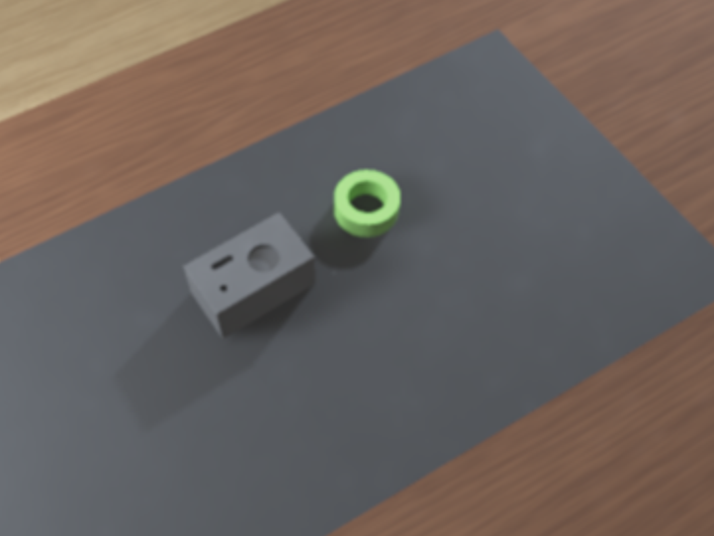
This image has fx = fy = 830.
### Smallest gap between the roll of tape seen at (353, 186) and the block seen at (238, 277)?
1.8 inches

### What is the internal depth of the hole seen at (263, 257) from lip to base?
0.2 inches

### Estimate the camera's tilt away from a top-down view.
30°

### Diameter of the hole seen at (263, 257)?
0.9 inches

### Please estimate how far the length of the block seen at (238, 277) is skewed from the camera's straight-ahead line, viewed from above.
52°

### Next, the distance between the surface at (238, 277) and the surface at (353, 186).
5.2 inches

